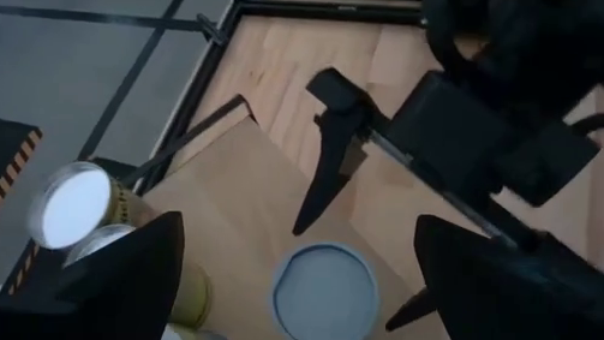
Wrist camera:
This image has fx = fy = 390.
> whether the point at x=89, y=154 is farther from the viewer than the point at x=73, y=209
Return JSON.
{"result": true}
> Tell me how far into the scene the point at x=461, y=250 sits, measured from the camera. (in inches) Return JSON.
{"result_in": 3.5}
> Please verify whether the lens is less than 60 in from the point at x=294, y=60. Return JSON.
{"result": true}
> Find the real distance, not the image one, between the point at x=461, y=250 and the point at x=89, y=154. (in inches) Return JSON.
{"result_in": 73.8}
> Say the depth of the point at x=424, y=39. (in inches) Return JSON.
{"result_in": 23.1}
